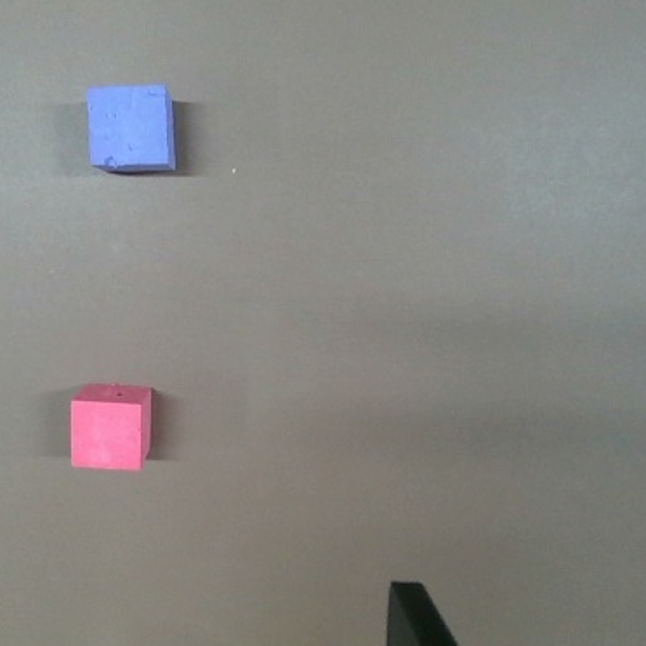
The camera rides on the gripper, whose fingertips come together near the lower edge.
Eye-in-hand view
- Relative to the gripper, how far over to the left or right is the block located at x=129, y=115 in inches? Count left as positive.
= +2.8
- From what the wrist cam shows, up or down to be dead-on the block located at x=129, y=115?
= up
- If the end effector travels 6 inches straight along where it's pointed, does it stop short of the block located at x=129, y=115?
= Yep.
